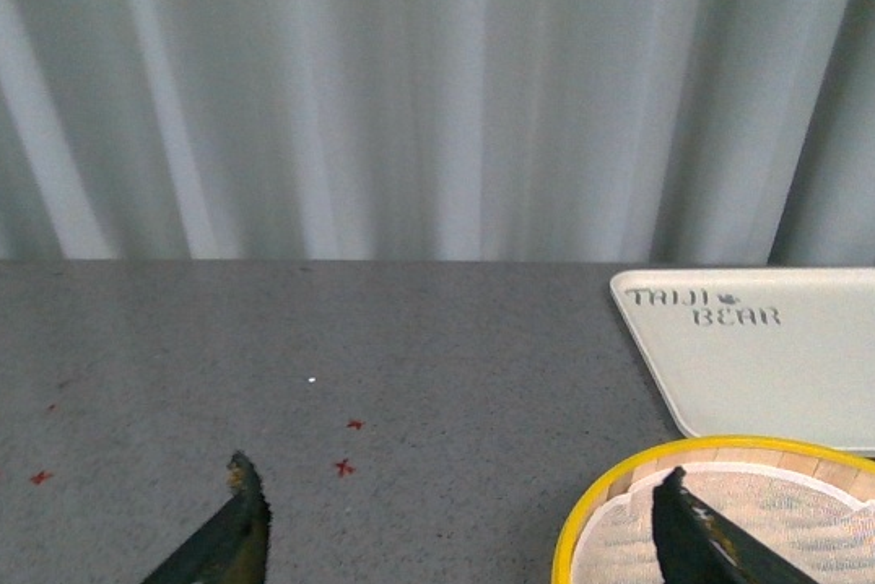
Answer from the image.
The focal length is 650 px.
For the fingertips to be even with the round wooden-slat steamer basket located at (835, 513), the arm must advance 0.187 m.
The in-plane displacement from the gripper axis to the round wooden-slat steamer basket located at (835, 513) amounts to 0.232 m to the right and 0.174 m down.
